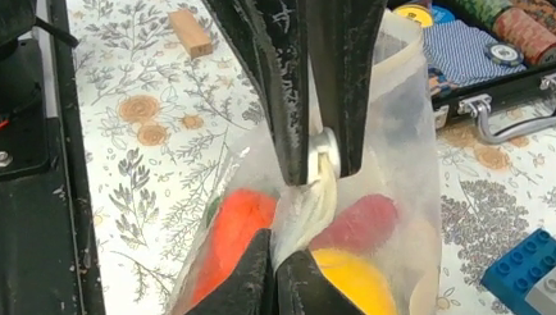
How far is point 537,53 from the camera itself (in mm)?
551

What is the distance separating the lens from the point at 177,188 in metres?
0.464

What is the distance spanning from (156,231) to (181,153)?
0.283 ft

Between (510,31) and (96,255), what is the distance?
1.510ft

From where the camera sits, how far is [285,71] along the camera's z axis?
0.138 meters

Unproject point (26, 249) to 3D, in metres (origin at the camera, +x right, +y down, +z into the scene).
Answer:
(-0.191, 0.069, 0.416)

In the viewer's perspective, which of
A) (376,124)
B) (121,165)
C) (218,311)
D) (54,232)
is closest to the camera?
(218,311)

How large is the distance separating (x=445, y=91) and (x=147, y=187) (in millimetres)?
274

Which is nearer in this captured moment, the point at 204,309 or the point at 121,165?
the point at 204,309

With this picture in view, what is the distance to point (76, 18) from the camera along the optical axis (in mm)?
644

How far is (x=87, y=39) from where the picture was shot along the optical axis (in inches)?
24.16

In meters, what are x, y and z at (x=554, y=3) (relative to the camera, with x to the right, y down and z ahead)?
(0.306, -0.171, 0.614)

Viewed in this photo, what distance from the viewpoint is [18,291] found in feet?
1.283

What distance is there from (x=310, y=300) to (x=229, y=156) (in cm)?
40.4

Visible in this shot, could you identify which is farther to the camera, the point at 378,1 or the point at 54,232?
the point at 54,232

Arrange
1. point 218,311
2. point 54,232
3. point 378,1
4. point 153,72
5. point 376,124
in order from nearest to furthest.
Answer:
point 218,311 → point 378,1 → point 376,124 → point 54,232 → point 153,72

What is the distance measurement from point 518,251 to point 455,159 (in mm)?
117

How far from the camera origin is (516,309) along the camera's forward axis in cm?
38.5

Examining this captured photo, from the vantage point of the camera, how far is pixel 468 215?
0.452m

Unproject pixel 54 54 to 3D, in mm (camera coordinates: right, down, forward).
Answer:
(-238, -109, 591)

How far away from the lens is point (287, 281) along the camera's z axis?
0.103 meters

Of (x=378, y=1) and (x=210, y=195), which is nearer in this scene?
(x=378, y=1)

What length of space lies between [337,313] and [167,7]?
24.79 inches
